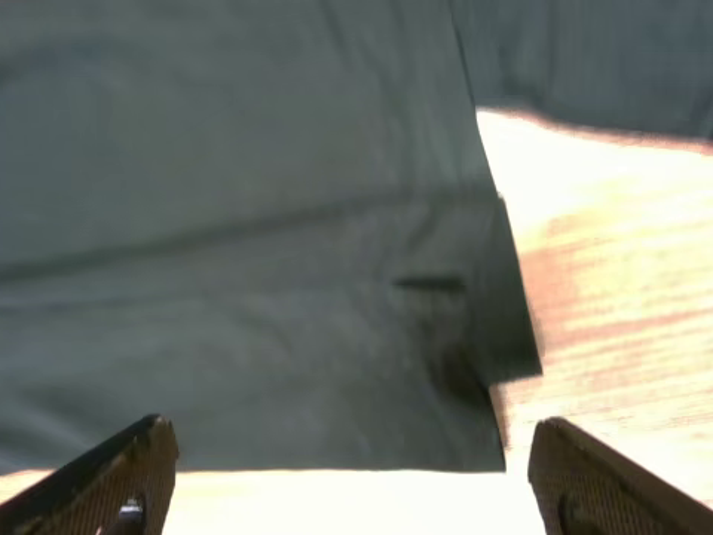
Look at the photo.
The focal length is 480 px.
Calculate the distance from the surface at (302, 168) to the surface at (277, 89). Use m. about 0.043 m
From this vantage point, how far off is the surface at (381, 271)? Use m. about 0.254 m
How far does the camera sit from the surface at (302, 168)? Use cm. about 25.6 cm
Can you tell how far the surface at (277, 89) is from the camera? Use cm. about 25.3 cm
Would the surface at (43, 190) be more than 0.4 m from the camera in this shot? no
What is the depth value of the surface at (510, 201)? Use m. about 0.234 m
